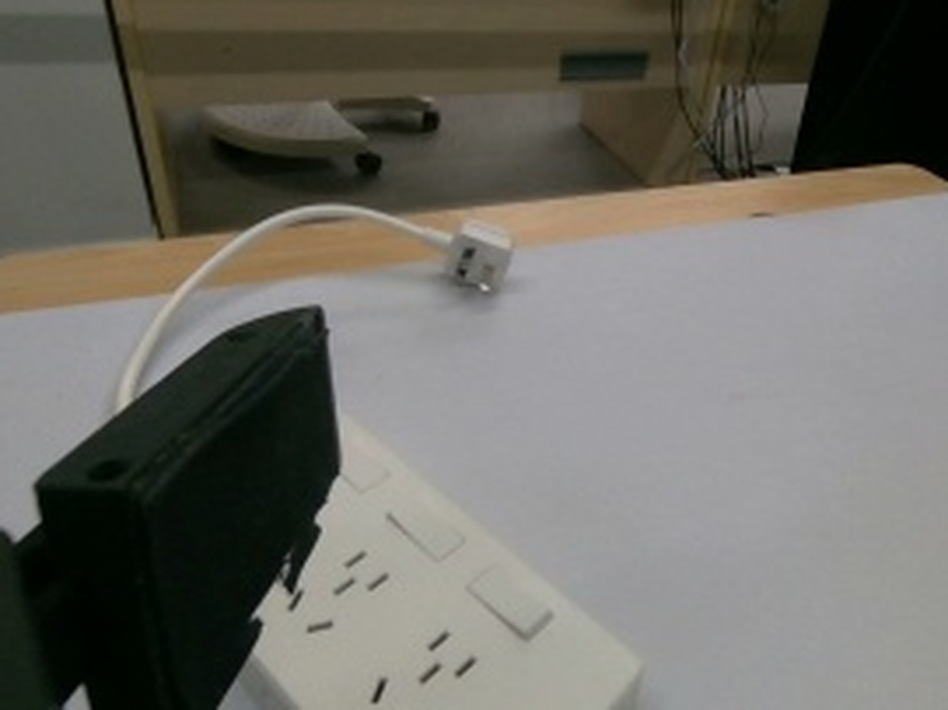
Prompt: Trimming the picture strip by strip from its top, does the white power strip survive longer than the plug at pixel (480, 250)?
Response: Yes

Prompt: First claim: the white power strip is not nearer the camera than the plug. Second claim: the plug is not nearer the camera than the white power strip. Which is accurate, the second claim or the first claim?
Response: The second claim

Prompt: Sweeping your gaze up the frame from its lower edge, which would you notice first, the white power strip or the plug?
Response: The white power strip

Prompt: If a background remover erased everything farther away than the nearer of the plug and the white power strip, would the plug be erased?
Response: Yes

